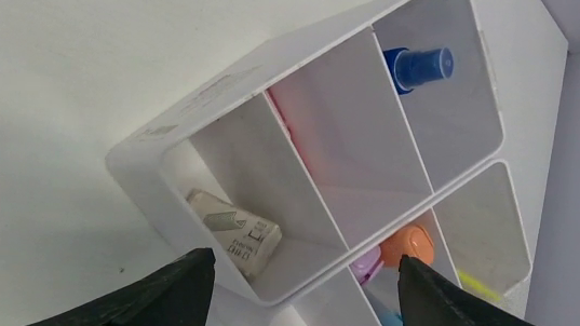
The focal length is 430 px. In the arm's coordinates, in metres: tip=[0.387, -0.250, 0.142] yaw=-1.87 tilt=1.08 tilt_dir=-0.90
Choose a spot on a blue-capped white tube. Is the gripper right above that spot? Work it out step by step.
Blue-capped white tube: at (418, 66)
Where the gripper would land: (181, 239)
Error right in the image ≈ 0.068 m
Error up in the image ≈ 0.081 m
Image right, in the arm's axes = (cos(yaw), sin(yaw)) = (cos(-1.87), sin(-1.87)) = (-0.295, -0.956)
Image up, in the arm's axes = (-sin(yaw), cos(yaw)) = (0.956, -0.295)
Move = error right × image right + error up × image up = 0.068 × (-0.295, -0.956) + 0.081 × (0.956, -0.295) = (0.057, -0.089) m
Target = tip + move = (0.387, -0.250) + (0.057, -0.089) = (0.444, -0.339) m
Distance to move = √(0.057² + (-0.089)²) = 0.106 m
Lined up (within 0.02 m)? 0.106 ≥ 0.02, so no
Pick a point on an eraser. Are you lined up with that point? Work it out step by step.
Eraser: at (235, 233)
Where the gripper would land: (181, 239)
Error right in the image ≈ 0.029 m
Error up in the image ≈ 0.001 m
Image right, in the arm's axes = (cos(yaw), sin(yaw)) = (cos(-1.87), sin(-1.87)) = (-0.295, -0.956)
Image up, in the arm's axes = (-sin(yaw), cos(yaw)) = (0.956, -0.295)
Move = error right × image right + error up × image up = 0.029 × (-0.295, -0.956) + 0.001 × (0.956, -0.295) = (-0.008, -0.028) m
Target = tip + move = (0.387, -0.250) + (-0.008, -0.028) = (0.379, -0.278) m
Distance to move = √((-0.008)² + (-0.028)²) = 0.029 m
Lined up (within 0.02 m)? 0.029 ≥ 0.02, so no
